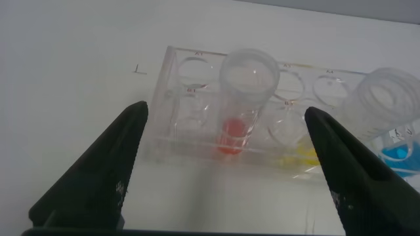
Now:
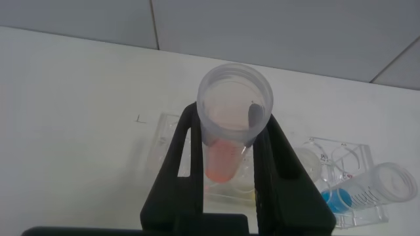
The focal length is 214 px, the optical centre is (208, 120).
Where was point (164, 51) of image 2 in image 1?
out of view
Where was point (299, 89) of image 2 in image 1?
[334, 32]
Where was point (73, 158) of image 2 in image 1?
[57, 116]
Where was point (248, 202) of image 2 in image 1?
[282, 164]
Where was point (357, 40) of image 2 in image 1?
out of view
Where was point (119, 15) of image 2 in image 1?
out of view
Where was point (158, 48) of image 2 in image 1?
out of view
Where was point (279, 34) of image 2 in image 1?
out of view
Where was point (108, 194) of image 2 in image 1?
hidden
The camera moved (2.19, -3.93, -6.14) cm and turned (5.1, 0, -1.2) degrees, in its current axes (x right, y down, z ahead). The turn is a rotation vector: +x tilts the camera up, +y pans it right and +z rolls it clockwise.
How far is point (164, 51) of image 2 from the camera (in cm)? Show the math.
Match in image 1: out of view, so can't triangulate
Depth by eye: about 39.8 cm
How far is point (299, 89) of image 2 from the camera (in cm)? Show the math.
Match in image 1: (334, 32)
Lens distortion: small
Without the rotation = (334, 32) rotated by (-5.1, 0, 1.2) degrees = (332, 56)
Parallax in x = 332 - 299 = 33 px
Pixels from centre = 332 - 208 = 124 px
Depth = (focal length * move right - pixels from centre * move ahead) / parallax = (214 * 2.19 - 124 * (-6.14)) / 33 = (468.66 - (-761.36)) / 33 = 1230.02 / 33 = 37.3 cm
